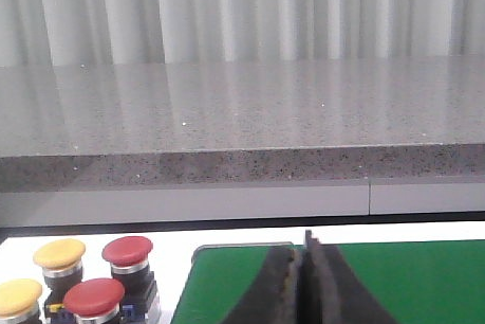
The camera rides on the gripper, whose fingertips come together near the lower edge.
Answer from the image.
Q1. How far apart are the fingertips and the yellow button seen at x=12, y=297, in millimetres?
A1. ~311 millimetres

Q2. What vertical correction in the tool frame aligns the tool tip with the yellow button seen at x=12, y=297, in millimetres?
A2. 137 millimetres down

